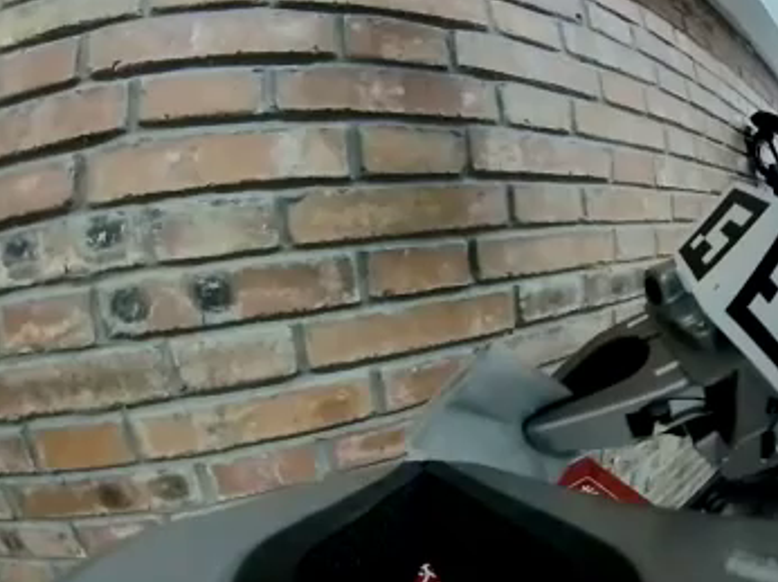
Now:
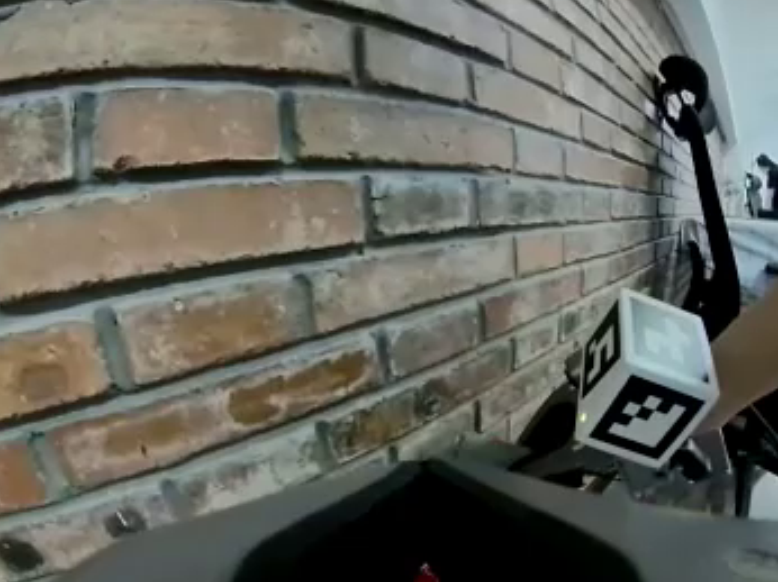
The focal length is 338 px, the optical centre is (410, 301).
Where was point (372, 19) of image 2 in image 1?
[518, 176]
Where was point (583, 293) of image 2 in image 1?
hidden
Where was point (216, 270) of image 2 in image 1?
[434, 349]
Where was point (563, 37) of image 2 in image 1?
[656, 133]
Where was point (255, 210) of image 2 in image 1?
[456, 314]
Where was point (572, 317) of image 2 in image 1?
hidden
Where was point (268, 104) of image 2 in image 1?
[463, 250]
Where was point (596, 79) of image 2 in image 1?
[687, 159]
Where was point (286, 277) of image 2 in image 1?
[470, 351]
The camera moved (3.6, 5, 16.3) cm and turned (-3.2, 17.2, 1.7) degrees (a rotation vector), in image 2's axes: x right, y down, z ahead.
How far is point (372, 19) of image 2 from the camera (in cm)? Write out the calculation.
Match in image 1: (518, 176)
Lens distortion: too large to triangulate
Depth by eye ≈ 21.5 cm
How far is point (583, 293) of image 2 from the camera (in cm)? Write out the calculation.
Match in image 1: hidden, so can't triangulate
Depth by eye ≈ 50.2 cm
